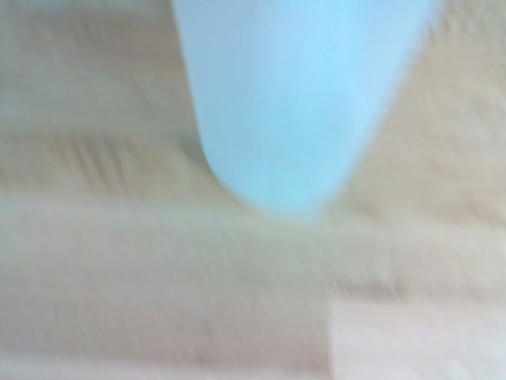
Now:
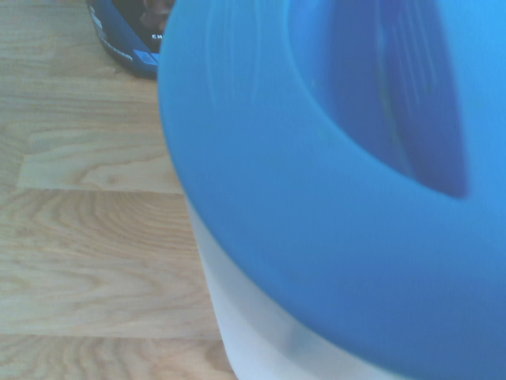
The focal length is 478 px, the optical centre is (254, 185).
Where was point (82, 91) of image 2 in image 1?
out of view
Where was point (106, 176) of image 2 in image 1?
[108, 30]
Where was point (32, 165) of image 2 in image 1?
[43, 18]
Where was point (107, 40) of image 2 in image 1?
out of view
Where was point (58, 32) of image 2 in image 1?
out of view
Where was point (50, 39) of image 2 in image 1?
out of view
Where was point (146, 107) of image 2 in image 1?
out of view
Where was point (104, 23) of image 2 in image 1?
out of view
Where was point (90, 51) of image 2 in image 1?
out of view
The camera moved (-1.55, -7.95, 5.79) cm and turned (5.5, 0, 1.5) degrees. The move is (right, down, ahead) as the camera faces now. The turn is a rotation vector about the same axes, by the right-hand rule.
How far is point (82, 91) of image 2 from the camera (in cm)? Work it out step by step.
Match in image 1: out of view, so can't triangulate
Depth ≈ 38.3 cm
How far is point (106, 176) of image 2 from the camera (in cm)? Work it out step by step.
Match in image 1: (108, 30)
Lens distortion: small
Corrected for the turn = (108, 30) rotated by (-5.5, 0, -1.5) degrees = (108, 83)
Disparity in y = 83 - 176 = -93 px
Pixels from centre = 83 - 185 = -102 px
Depth = (focal length · move down - pixels from centre · move ahead) / disparity = (478 · (-7.95) - (-102) · 5.79) / (-93) = (-3800.1 - (-590.58)) / (-93) = -3209.52 / (-93) = 34.5 cm
